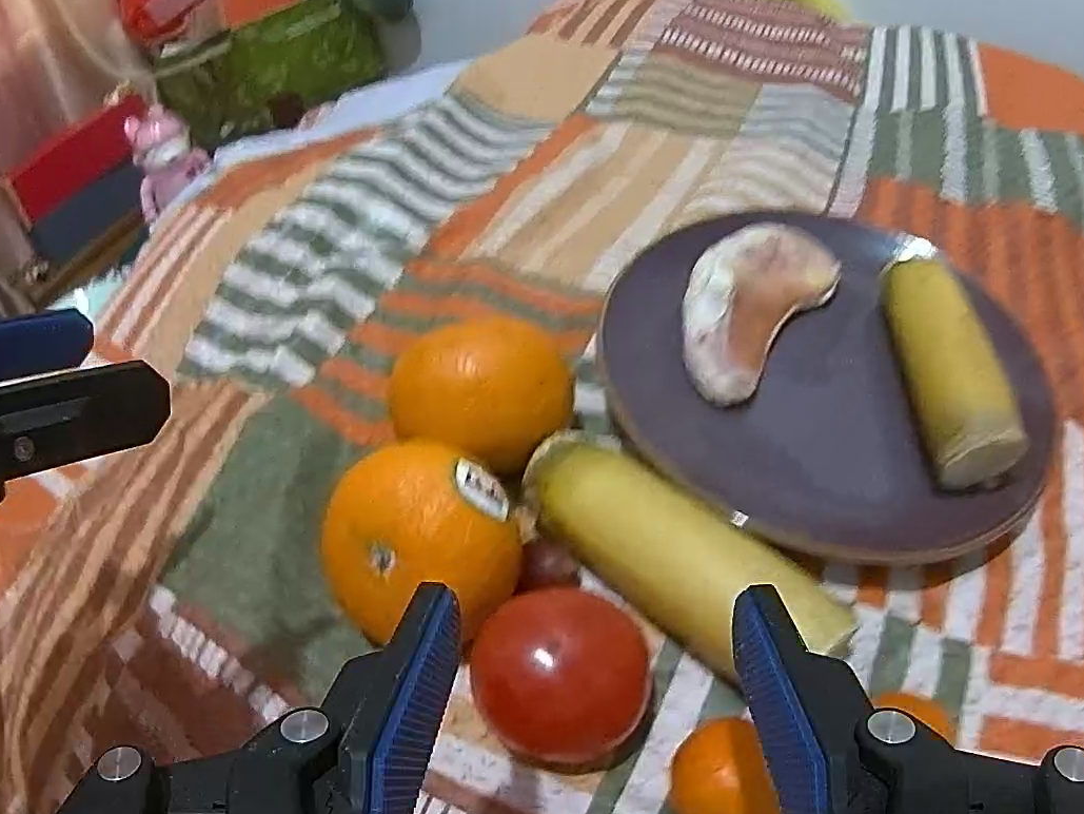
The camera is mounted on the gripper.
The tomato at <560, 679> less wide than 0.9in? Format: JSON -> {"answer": false}
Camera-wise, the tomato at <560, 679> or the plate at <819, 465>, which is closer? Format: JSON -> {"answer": "tomato"}
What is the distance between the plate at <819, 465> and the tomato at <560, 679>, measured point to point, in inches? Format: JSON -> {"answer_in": 5.1}
